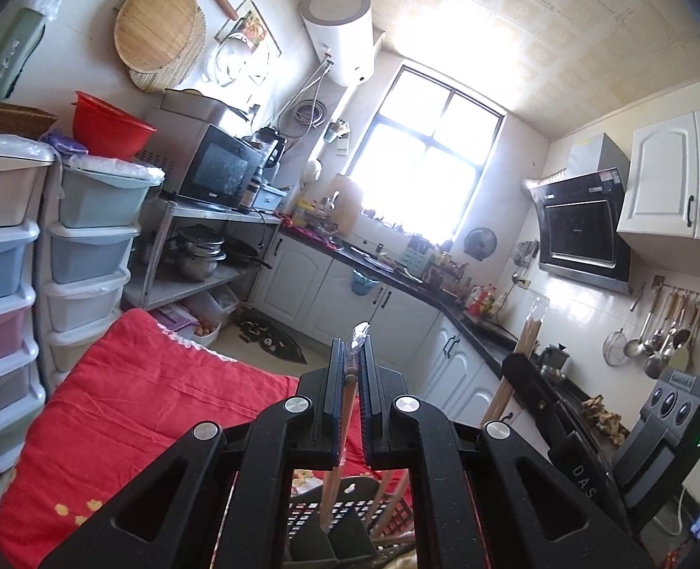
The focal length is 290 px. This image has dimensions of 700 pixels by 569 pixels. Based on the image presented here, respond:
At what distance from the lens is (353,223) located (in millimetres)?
2431

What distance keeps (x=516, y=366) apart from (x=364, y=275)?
1.793m

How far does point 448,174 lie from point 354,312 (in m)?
1.553

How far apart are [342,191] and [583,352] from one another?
6.978 feet

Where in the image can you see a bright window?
(429, 173)

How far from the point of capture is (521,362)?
0.506ft

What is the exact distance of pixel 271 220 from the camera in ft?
5.582

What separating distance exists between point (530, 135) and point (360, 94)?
174.4cm

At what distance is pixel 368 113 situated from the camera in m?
2.327

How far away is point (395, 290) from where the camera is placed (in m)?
1.973

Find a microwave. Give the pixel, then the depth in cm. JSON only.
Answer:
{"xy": [218, 171], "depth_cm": 92.9}

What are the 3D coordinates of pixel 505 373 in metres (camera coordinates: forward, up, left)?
(0.160, -0.056, -0.098)

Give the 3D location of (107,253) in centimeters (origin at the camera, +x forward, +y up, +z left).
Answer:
(60.8, 8.6, 68.2)

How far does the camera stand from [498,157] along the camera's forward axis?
7.604 feet

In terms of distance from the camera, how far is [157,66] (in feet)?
2.087

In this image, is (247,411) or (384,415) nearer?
(384,415)

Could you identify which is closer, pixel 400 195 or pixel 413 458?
pixel 413 458

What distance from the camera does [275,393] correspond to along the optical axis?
0.558 metres

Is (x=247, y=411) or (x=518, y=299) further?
(x=518, y=299)
